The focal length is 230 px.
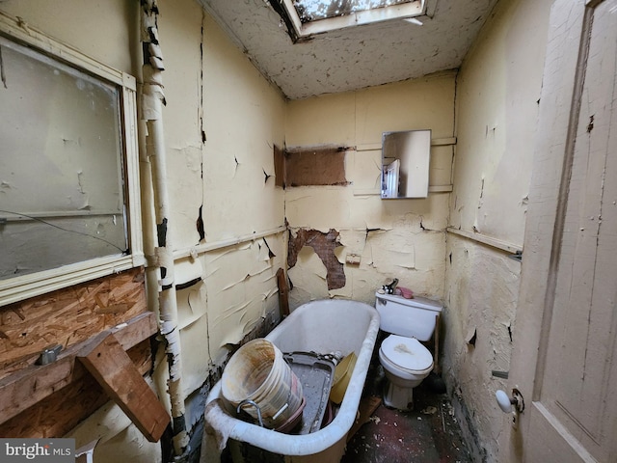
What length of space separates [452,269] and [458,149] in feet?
3.11

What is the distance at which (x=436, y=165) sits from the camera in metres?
1.94

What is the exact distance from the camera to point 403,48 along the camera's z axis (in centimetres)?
154

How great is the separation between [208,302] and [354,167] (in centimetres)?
163

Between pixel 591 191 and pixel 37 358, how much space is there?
140 cm

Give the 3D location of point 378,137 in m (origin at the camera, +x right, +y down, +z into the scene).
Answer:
(0.63, -0.84, 2.04)

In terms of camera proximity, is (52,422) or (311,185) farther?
(311,185)

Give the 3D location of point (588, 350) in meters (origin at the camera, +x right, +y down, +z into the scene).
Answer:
(0.55, 0.23, 0.45)

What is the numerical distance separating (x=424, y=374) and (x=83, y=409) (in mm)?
1706

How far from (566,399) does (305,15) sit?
194cm

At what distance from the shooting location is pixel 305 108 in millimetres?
2201

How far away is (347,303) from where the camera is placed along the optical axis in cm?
208

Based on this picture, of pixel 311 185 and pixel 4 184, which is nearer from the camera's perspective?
pixel 4 184

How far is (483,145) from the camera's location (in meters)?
1.36

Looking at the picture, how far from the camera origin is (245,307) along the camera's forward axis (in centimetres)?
165

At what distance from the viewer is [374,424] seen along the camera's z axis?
153 cm

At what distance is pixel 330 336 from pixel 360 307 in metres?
0.37

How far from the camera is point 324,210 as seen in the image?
2227 mm

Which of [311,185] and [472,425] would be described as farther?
[311,185]

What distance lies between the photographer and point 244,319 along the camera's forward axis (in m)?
1.64

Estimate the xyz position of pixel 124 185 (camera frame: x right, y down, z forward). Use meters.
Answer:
(-0.69, -0.17, 0.85)

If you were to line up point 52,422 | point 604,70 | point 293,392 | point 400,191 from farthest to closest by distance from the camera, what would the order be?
point 400,191 → point 293,392 → point 52,422 → point 604,70

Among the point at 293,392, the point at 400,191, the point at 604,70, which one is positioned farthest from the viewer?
the point at 400,191
